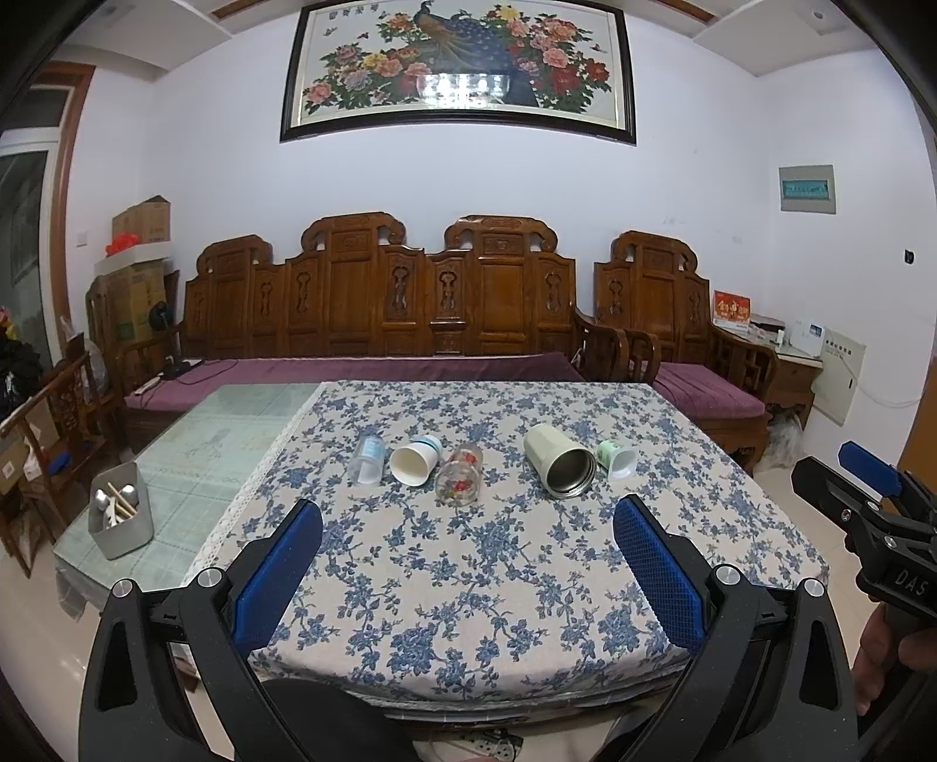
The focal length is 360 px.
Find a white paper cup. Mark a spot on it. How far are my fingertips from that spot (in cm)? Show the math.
Where the fingertips would meet: at (466, 491), depth ≈ 13.1 cm
White paper cup: at (414, 461), depth ≈ 57.6 cm
Ahead = object depth - fingertip depth = 57.6 - 13.1 = 44.5 cm
Right of the fingertips ≈ -8.5 cm
Down from the fingertips ≈ 6.9 cm
Straight-line distance = √(ahead² + right² + down²) = √(44.5² + (-8.5)² + 6.9²) = 45.8 cm
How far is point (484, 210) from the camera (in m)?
1.529
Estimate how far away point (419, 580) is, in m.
0.406
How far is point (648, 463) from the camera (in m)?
0.646
